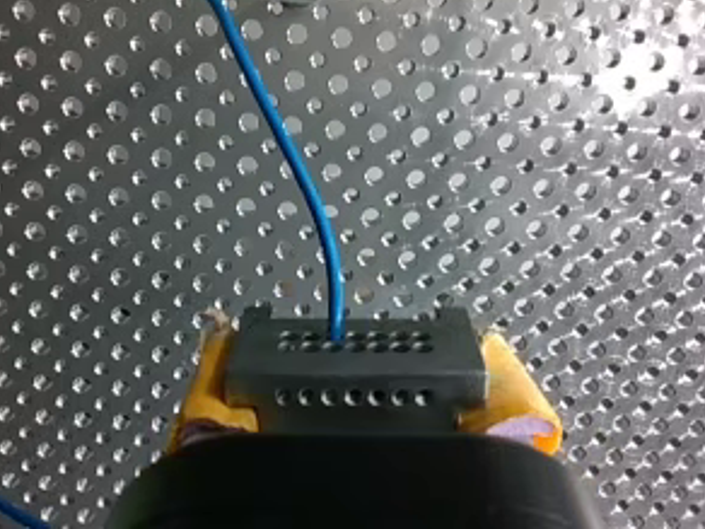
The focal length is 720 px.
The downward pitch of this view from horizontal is 72°.
